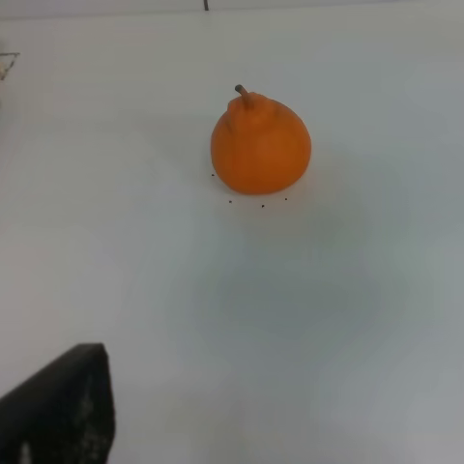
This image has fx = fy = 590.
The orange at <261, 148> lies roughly 36 cm from the fingertips.
